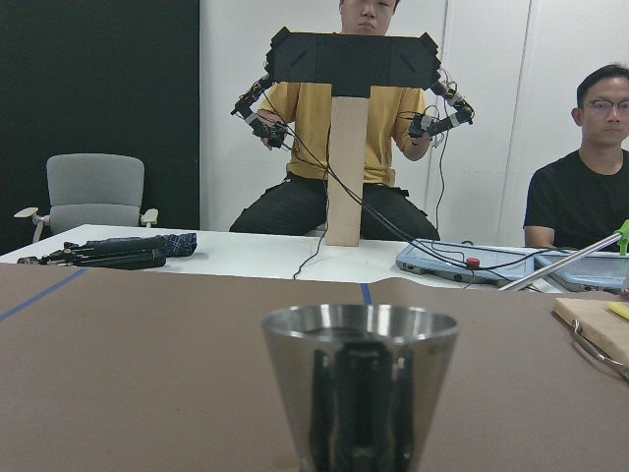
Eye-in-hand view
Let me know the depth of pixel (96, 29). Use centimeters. The camera is 217.7 cm from pixel (96, 29).
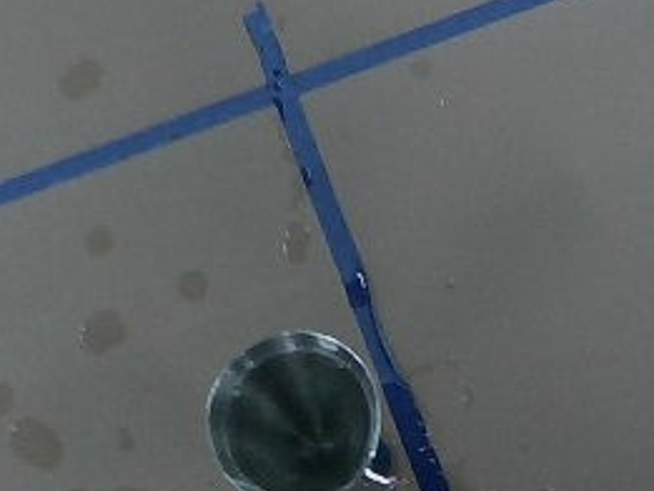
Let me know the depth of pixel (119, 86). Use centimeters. The camera is 48.9 cm from pixel (119, 86).
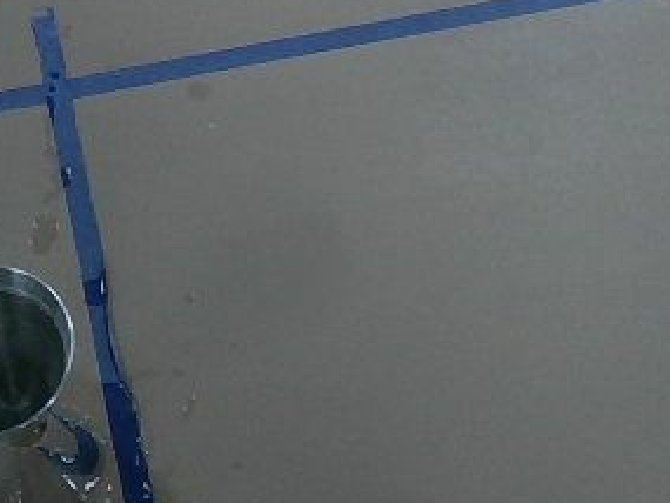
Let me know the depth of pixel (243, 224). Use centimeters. The camera is 42.7 cm from pixel (243, 224).
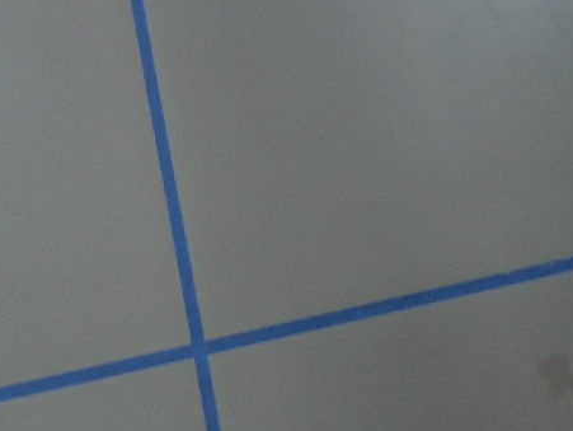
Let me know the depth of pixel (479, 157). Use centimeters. The camera is 46.3 cm from pixel (479, 157).
